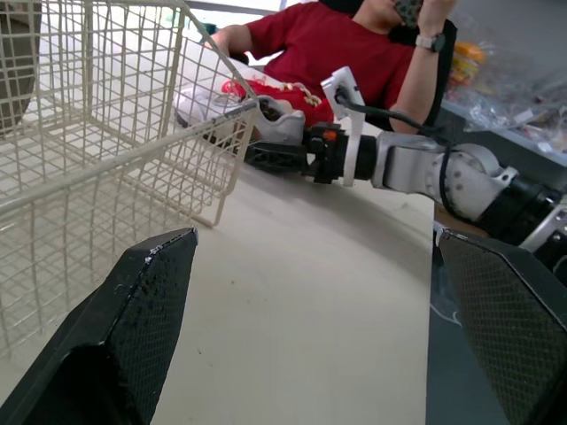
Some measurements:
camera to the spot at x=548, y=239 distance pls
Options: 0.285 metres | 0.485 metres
0.285 metres
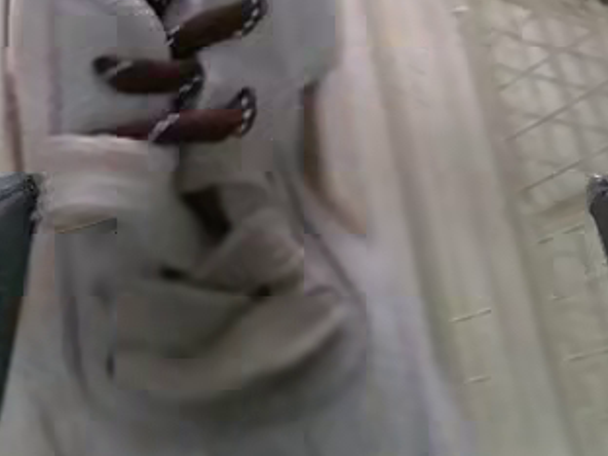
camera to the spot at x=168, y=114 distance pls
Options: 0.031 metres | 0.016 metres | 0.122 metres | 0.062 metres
0.122 metres
